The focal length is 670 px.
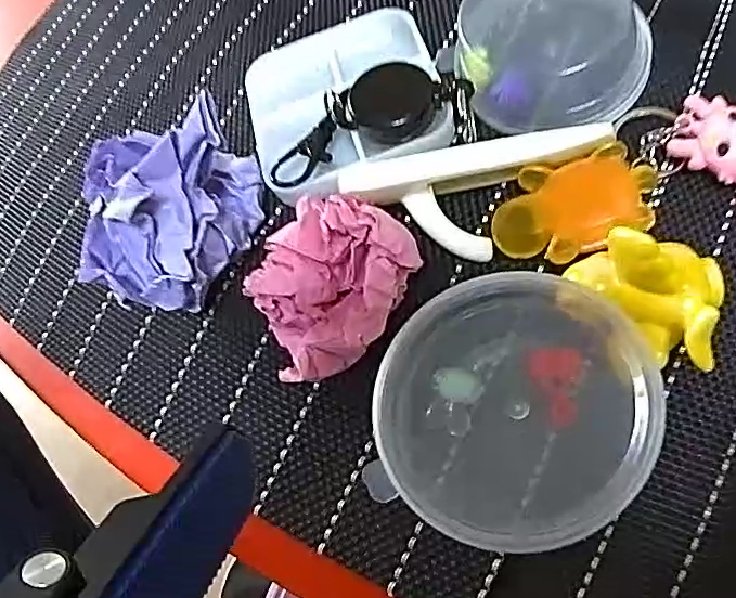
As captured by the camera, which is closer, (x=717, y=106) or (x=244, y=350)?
(x=717, y=106)

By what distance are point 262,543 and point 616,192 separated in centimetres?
12.7

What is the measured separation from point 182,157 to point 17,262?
10.2 centimetres

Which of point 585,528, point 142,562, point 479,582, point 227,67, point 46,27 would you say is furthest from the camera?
point 46,27

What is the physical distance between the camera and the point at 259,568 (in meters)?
0.16

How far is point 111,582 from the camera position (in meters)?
0.08

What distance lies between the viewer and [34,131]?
25.5 centimetres

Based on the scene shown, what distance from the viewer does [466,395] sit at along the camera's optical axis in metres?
0.14

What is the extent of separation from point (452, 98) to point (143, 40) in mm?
148

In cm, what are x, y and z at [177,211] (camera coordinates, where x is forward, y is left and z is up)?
(16.9, 5.0, 2.1)

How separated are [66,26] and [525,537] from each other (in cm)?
29.2

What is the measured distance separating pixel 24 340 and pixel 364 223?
0.14 metres

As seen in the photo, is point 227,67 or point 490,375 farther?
point 227,67

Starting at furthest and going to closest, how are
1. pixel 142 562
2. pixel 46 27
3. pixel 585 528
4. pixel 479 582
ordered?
pixel 46 27 → pixel 479 582 → pixel 585 528 → pixel 142 562

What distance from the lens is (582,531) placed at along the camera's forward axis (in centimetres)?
12.1

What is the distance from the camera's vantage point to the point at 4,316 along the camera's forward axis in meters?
0.22

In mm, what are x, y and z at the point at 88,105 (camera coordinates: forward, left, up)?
(248, 118, 74)

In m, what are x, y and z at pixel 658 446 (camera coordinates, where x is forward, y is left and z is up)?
(0.121, -0.056, -0.030)

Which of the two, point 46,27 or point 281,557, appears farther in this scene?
point 46,27

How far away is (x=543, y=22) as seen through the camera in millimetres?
170

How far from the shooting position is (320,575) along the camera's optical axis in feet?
0.52

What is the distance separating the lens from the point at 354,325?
0.498 ft

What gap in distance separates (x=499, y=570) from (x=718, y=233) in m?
0.10
